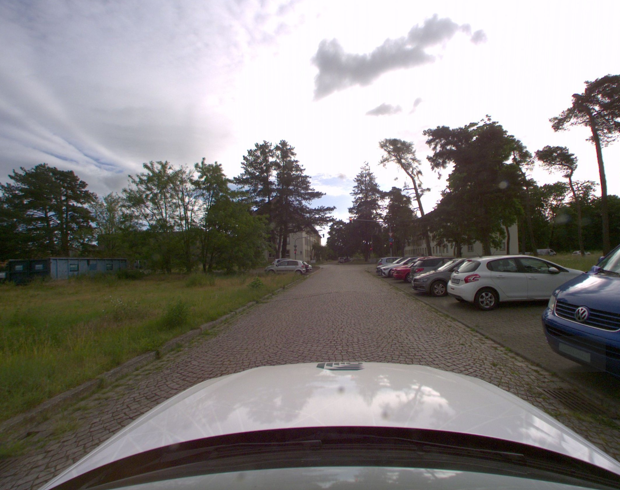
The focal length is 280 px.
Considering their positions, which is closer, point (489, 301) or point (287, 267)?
point (489, 301)

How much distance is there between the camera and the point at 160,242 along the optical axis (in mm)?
24769

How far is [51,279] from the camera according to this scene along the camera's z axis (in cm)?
1776

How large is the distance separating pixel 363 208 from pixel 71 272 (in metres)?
59.3

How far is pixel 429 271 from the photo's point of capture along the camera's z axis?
10.7 m

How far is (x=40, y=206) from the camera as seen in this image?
162 ft

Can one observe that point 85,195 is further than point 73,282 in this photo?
Yes

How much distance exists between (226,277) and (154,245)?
754 centimetres

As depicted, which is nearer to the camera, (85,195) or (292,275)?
(292,275)

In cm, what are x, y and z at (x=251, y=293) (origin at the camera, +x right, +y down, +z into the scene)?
(-238, 199, 1194)

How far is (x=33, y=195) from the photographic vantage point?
1986 inches

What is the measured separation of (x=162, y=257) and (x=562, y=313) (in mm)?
24320

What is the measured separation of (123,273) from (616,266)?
25842 millimetres

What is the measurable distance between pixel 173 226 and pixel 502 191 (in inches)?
1136

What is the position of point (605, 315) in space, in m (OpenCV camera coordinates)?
(3.23, 0.76, 2.75)

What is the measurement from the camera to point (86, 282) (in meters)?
18.7

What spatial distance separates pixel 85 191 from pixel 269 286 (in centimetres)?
6122

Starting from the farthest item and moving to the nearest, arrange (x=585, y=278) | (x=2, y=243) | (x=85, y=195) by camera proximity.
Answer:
1. (x=85, y=195)
2. (x=2, y=243)
3. (x=585, y=278)

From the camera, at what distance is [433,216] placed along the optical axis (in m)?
26.8

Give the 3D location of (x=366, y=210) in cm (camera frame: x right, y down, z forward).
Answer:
(1371, -804, 6600)

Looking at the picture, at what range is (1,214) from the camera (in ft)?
151

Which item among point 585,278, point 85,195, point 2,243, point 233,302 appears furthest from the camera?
point 85,195

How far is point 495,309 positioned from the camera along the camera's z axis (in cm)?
729
